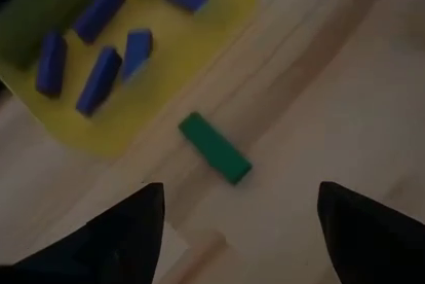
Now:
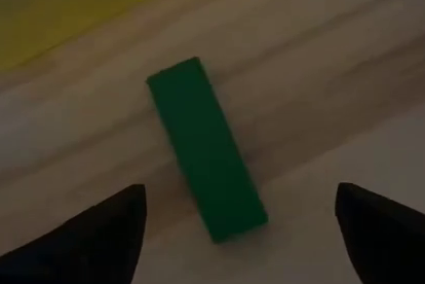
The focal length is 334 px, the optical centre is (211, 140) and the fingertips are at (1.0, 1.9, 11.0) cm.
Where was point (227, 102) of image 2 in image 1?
[216, 125]
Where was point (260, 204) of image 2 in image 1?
[245, 159]
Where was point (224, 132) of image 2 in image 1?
[218, 135]
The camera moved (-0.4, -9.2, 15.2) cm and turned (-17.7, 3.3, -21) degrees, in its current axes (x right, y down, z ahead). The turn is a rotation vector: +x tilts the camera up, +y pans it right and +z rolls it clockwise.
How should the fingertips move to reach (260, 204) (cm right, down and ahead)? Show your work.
Match in image 1: (245, 159)
Lens distortion: small
Corrected for the turn = (245, 159) rotated by (17.7, -3.3, 21) degrees = (236, 64)
Parallax in y = 64 − 204 = -140 px
Pixels from centre = 64 − 140 = -76 px
Depth = (focal length × move down − pixels from centre × move ahead) ÷ parallax = (334 × (-9.2) − (-76) × 15.2) ÷ (-140) = (-3072.8 − (-1155.2)) ÷ (-140) = -1917.6 ÷ (-140) = 13.7 cm
Right of the camera = (x − centre x) × depth ÷ focal length = (260 − 211) × 13.7 ÷ 334 = 2.0 cm
Down from the camera = (y − centre y) × depth ÷ focal length = (204 − 140) × 13.7 ÷ 334 = 2.6 cm
From the fingertips = (right, down, depth) − fingertips = (2.0, 2.6, 13.7) − (1.0, 1.9, 11.0) = (1.0, 0.7, 2.7) cm
Between the fingers? no
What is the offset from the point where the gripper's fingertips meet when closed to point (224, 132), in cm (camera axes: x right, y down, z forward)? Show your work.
Match in image 1: (218, 135)
Lens distortion: small
Corrected for the turn = (218, 135) rotated by (17.7, -3.3, 21) degrees = (220, 30)
Parallax in y = 30 − 132 = -102 px
Pixels from centre = 30 − 140 = -110 px
Depth = (focal length × move down − pixels from centre × move ahead) ÷ parallax = (334 × (-9.2) − (-110) × 15.2) ÷ (-102) = (-3072.8 − (-1672)) ÷ (-102) = -1400.8 ÷ (-102) = 13.7 cm
Right of the camera = (x − centre x) × depth ÷ focal length = (224 − 211) × 13.7 ÷ 334 = 0.5 cm
Down from the camera = (y − centre y) × depth ÷ focal length = (132 − 140) × 13.7 ÷ 334 = -0.3 cm
From the fingertips = (right, down, depth) − fingertips = (0.5, -0.3, 13.7) − (1.0, 1.9, 11.0) = (-0.5, -2.2, 2.7) cm
Between the fingers? no
